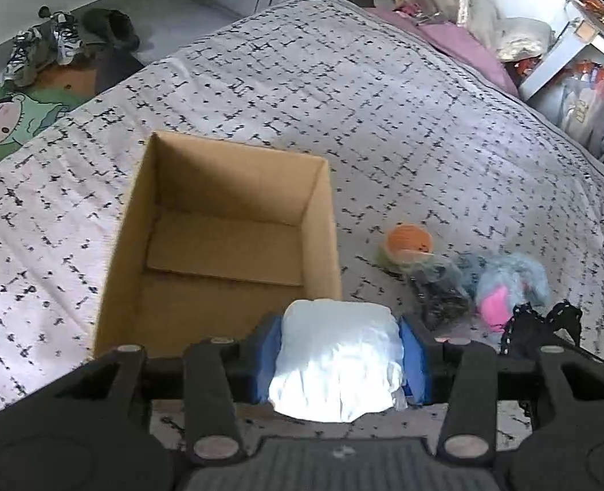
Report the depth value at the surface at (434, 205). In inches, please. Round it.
19
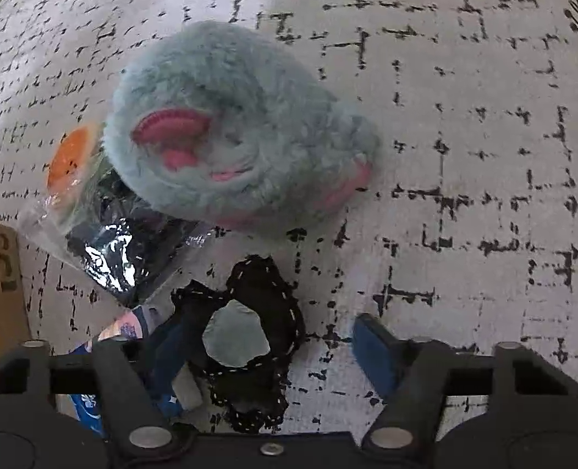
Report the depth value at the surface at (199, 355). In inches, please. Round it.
6
